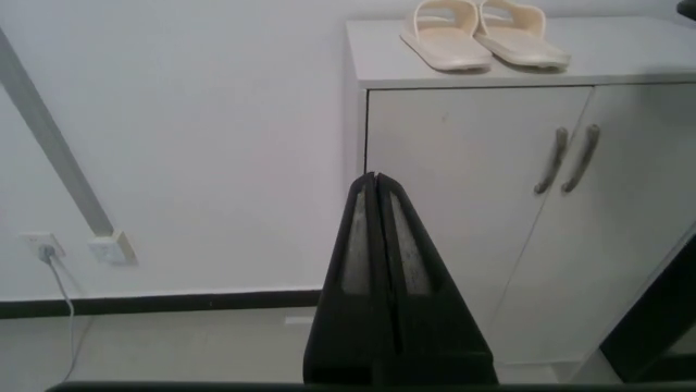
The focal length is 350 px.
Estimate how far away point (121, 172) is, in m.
0.77
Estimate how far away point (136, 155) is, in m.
0.75
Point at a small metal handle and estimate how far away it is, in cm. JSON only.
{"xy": [561, 132], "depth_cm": 44.1}
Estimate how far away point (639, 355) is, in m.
0.85
